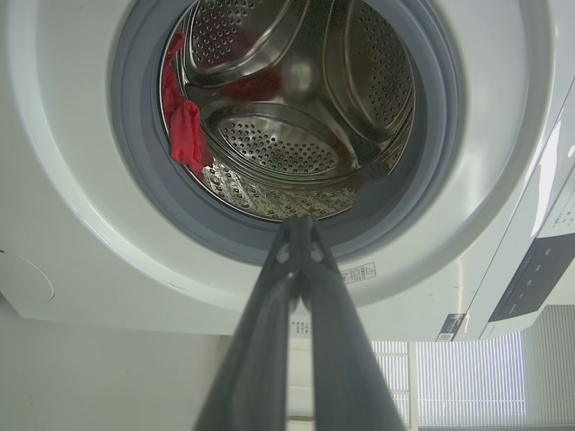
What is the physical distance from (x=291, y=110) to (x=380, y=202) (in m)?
0.384

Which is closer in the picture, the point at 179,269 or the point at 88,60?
the point at 88,60

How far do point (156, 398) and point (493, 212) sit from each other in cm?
111.9

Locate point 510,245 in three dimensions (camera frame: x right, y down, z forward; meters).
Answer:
(0.260, 0.036, 0.326)

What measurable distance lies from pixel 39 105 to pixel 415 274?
456 mm

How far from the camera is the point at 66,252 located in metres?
0.391

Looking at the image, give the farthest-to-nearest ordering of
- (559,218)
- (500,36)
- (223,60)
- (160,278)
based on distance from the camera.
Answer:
(223,60), (160,278), (559,218), (500,36)

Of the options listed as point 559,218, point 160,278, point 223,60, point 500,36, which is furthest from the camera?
point 223,60

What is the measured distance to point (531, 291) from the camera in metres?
0.379

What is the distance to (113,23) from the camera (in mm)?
253

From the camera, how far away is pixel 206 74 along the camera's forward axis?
63.0 cm

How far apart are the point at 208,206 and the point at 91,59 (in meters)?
0.202

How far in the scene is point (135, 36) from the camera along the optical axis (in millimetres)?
258

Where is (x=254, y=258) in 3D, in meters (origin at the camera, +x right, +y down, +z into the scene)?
(-0.042, 0.056, 0.388)

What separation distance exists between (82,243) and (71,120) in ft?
0.508

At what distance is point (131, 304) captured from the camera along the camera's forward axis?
1.444ft

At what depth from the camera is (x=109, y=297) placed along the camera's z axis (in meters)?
0.435

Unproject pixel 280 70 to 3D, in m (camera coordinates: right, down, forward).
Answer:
(-0.016, -0.303, 0.608)

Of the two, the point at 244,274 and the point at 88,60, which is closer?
the point at 88,60

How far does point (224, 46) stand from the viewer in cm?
60.0

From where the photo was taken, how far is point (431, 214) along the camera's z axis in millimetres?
328

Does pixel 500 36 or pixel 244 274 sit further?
pixel 244 274

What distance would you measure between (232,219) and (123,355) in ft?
2.169
